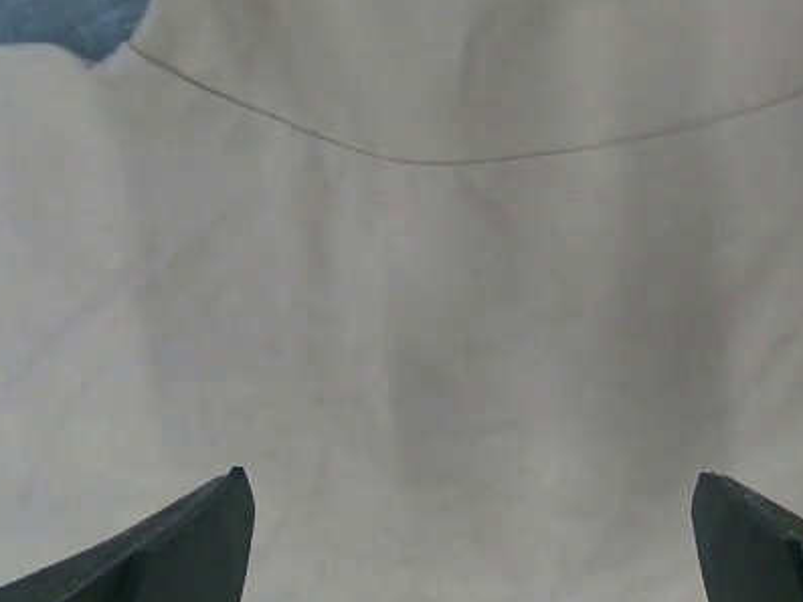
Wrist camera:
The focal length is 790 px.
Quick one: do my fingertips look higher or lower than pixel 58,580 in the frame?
Higher.

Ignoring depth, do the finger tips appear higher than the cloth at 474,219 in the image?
No.

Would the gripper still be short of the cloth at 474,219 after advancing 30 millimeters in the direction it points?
Yes.

